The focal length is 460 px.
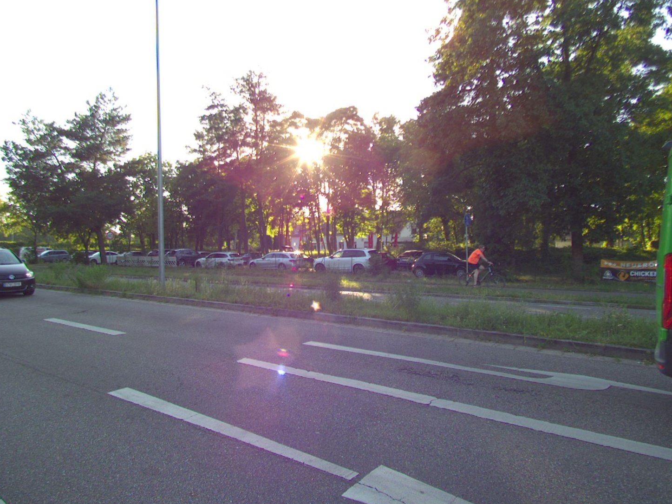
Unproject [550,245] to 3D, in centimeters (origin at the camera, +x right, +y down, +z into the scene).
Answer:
(1534, -43, 3521)

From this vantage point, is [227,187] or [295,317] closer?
[295,317]

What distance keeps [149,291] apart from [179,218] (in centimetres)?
4754

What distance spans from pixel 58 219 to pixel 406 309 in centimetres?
3465

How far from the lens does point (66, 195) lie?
38613 millimetres

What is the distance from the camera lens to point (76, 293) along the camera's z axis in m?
14.9

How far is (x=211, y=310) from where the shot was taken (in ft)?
35.6

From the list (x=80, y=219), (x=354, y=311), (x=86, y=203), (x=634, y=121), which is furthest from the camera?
(x=80, y=219)

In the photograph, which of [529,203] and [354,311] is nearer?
[354,311]

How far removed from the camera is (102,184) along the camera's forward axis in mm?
37389

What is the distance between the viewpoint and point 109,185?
37.9m

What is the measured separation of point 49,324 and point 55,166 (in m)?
37.8

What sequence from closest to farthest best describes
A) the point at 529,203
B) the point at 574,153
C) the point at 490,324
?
the point at 490,324, the point at 529,203, the point at 574,153

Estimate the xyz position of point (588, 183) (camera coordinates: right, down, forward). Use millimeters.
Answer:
(11270, -3012, 22002)

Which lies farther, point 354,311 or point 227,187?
point 227,187

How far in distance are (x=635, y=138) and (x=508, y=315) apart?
1804 cm

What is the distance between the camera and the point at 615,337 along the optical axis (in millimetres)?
6888

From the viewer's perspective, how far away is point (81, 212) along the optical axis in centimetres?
3417

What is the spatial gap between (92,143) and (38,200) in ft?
24.7

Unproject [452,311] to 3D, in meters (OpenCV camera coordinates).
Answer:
(2.09, 1.05, 8.69)

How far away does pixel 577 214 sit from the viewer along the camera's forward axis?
72.0 feet

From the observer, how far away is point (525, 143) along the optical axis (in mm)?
23508

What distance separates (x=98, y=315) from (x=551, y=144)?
18984mm
